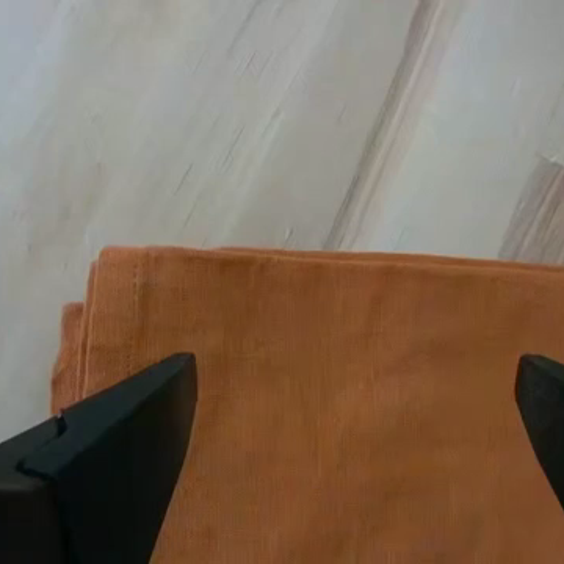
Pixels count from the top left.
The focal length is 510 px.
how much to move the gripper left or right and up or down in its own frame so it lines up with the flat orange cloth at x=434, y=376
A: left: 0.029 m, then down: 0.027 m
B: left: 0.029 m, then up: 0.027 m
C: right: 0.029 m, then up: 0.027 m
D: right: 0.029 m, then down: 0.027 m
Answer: D
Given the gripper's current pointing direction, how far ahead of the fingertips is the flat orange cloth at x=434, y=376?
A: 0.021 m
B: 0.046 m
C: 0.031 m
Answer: B
